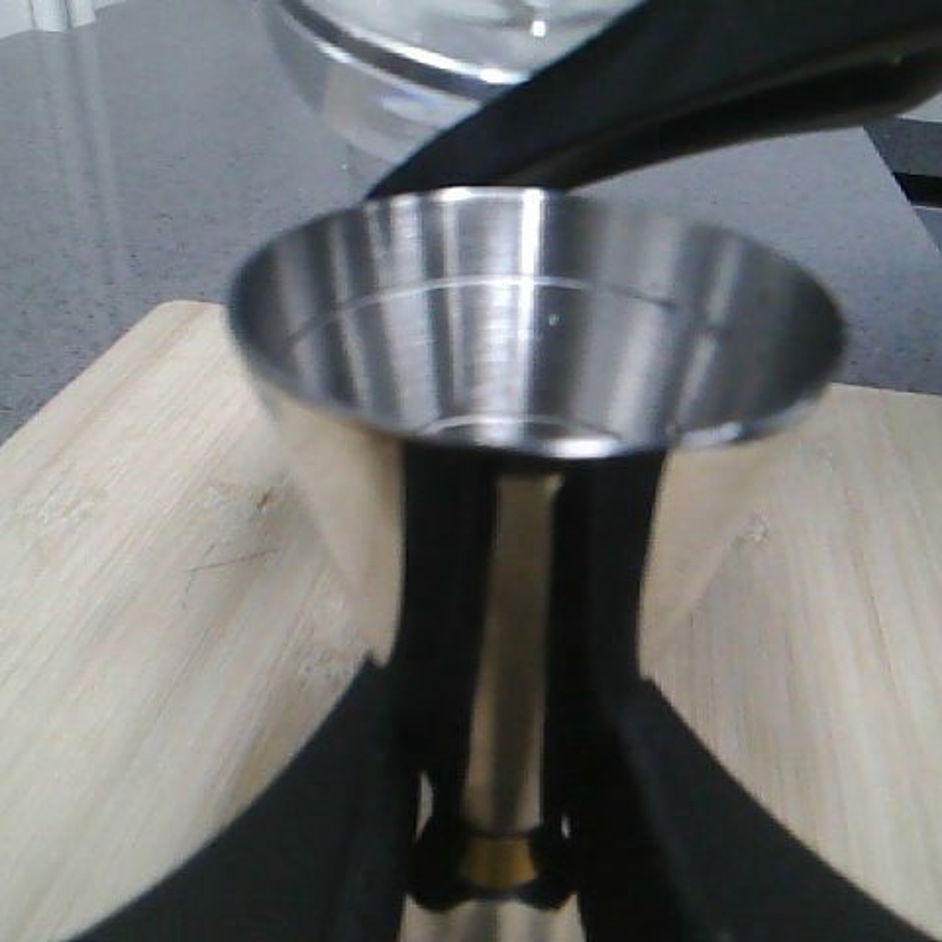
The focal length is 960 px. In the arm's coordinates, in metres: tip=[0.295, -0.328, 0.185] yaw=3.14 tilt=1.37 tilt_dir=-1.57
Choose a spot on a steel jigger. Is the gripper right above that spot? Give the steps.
Steel jigger: pixel (534, 393)
Where the gripper would land: (500, 706)
Gap right in the image ≈ 0.002 m
Gap up in the image ≈ 0.005 m
Image right, in the arm's axes = (cos(yaw), sin(yaw)) = (cos(3.14), sin(3.14)) = (-1.000, 0.002)
Image up, in the arm's axes = (-sin(yaw), cos(yaw)) = (-0.002, -1.000)
Move = gap right × image right + gap up × image up = 0.002 × (-1.000, 0.002) + 0.005 × (-0.002, -1.000) = (-0.002, -0.005) m
New position = tip + move = (0.295, -0.328) + (-0.002, -0.005) = (0.293, -0.333) m
Length of the move = √((-0.002)² + (-0.005)²) = 0.005 m
Lined up (within 0.02 m)? 0.005 < 0.02, so yes
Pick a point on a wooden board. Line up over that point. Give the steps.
Wooden board: pixel (112, 646)
Where the gripper would land: (500, 706)
Gap right in the image ≈ -0.076 m
Gap up in the image ≈ 0.063 m
Image right, in the arm's axes = (cos(yaw), sin(yaw)) = (cos(3.14), sin(3.14)) = (-1.000, 0.002)
Image up, in the arm's axes = (-sin(yaw), cos(yaw)) = (-0.002, -1.000)
Move = gap right × image right + gap up × image up = -0.076 × (-1.000, 0.002) + 0.063 × (-0.002, -1.000) = (0.076, -0.063) m
New position = tip + move = (0.295, -0.328) + (0.076, -0.063) = (0.371, -0.391) m
Length of the move = √(0.076² + (-0.063)²) = 0.099 m
Lined up to begin with (within 0.02 m)? 0.099 ≥ 0.02, so no
